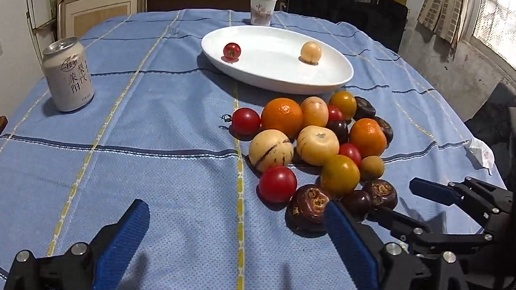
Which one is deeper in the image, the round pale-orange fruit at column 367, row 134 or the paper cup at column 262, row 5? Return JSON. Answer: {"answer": "paper cup"}
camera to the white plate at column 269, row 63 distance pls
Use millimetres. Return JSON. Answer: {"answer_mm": 365}
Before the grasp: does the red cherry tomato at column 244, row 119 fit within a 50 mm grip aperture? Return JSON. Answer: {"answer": true}
